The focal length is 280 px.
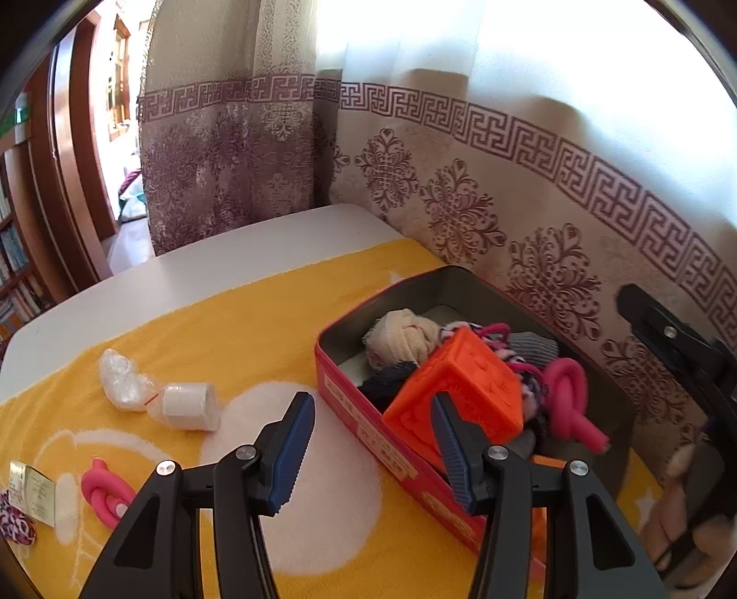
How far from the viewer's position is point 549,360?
0.193 meters

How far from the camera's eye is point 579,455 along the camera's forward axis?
7.37 inches

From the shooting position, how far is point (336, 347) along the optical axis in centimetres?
21.8

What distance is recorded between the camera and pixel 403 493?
0.173 metres

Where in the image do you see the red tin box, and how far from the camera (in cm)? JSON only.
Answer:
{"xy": [369, 417], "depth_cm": 16.3}

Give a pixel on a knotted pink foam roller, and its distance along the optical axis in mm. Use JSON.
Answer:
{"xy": [569, 401], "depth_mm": 161}

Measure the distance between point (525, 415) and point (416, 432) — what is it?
0.073 meters

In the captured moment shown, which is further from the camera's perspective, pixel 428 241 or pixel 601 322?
pixel 428 241

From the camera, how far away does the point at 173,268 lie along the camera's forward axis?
331 millimetres

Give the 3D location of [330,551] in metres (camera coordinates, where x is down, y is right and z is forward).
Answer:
(0.148, -0.027, 0.138)

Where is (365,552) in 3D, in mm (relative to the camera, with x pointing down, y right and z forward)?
(149, -5, 140)

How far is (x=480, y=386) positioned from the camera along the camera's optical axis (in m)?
0.114

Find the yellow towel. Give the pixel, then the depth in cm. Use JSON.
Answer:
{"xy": [231, 332], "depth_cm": 25.9}

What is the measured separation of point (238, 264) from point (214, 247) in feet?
0.262

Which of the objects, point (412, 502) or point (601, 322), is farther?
point (601, 322)

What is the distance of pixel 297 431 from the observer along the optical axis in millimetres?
92

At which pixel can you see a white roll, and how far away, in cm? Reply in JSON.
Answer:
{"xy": [184, 406], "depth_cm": 16.5}

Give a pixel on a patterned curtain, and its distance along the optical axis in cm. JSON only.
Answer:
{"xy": [507, 184], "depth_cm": 24.7}

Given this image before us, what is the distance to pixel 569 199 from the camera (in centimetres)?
18.6

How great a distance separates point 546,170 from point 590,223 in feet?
0.245

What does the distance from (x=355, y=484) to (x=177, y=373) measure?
7.41 inches

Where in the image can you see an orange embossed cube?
(456,392)

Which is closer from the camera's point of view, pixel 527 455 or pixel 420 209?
pixel 527 455
